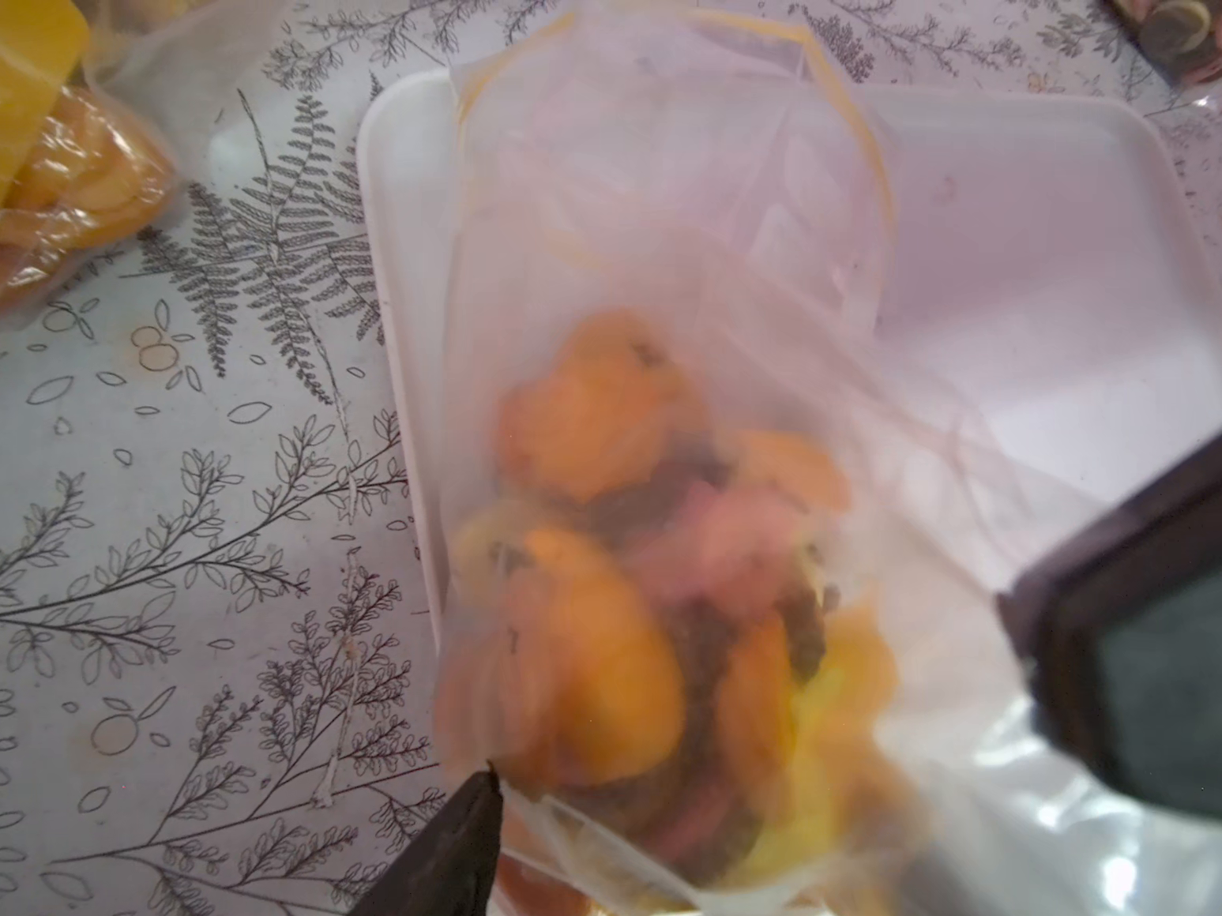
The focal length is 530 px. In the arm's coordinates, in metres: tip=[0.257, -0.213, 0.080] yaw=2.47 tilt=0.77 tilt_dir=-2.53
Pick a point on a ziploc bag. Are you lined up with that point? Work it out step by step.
Ziploc bag: pixel (81, 90)
Going straight down, the gripper lands at: (621, 731)
Offset right in the image ≈ -0.138 m
Offset up in the image ≈ 0.143 m
Image right, in the arm's axes = (cos(yaw), sin(yaw)) = (cos(2.47), sin(2.47)) = (-0.783, 0.622)
Image up, in the arm's axes = (-sin(yaw), cos(yaw)) = (-0.622, -0.783)
Move = offset right · image right + offset up · image up = -0.138 · (-0.783, 0.622) + 0.143 · (-0.622, -0.783) = (0.019, -0.198) m
New position = tip + move = (0.257, -0.213) + (0.019, -0.198) = (0.276, -0.411) m
Distance to move = √(0.019² + (-0.198)²) = 0.199 m
Lined up (within 0.02 m)? 0.199 ≥ 0.02, so no
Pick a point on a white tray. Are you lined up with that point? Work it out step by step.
White tray: pixel (1050, 294)
Going straight down, the gripper lands at: (621, 731)
Offset right in the image ≈ 0.194 m
Offset up in the image ≈ 0.169 m
Image right, in the arm's axes = (cos(yaw), sin(yaw)) = (cos(2.47), sin(2.47)) = (-0.783, 0.622)
Image up, in the arm's axes = (-sin(yaw), cos(yaw)) = (-0.622, -0.783)
Move = offset right · image right + offset up · image up = 0.194 · (-0.783, 0.622) + 0.169 · (-0.622, -0.783) = (-0.257, -0.012) m
New position = tip + move = (0.257, -0.213) + (-0.257, -0.012) = (0.000, -0.225) m
Distance to move = √((-0.257)² + (-0.012)²) = 0.257 m
Lined up (within 0.02 m)? 0.257 ≥ 0.02, so no
